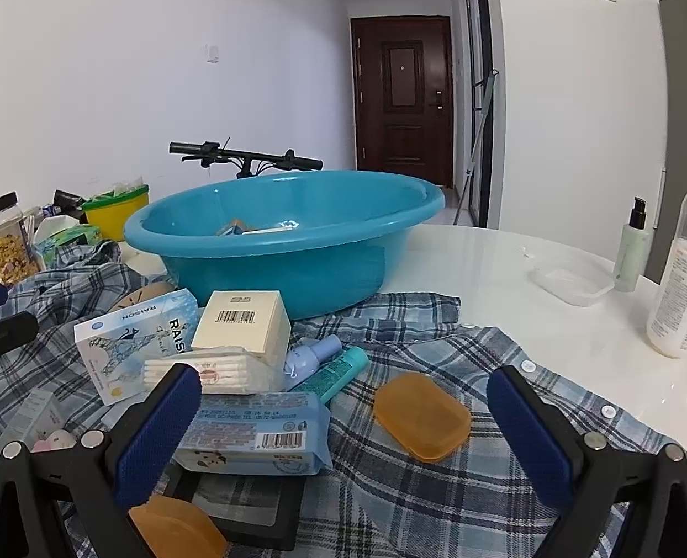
Tell me how far into the scene point x=378, y=304 sits, measured from the camera. I need it in millimeters. Say it as you would aloud. Three hundred thirty-two millimetres
I'm wondering how far point x=495, y=520 is from point x=368, y=506. I need it in millimeters. Say it as you would aloud. Sixty-nine millimetres
Between point x=463, y=56 and point x=378, y=304, what's the distance in millimeters? Say it as you would aloud. Three thousand four hundred forty-four millimetres
Is point x=439, y=46 nearer than 5400 millimetres to the camera or not? Write 1 for yes and 0 for no. 1
Please tell me the depth of point x=368, y=506 as seen from the camera. I need it in millimeters. Say it as you would aloud. One hundred forty-nine millimetres
Which is at a greater distance from the camera, point x=463, y=56 or point x=495, y=520? Point x=463, y=56
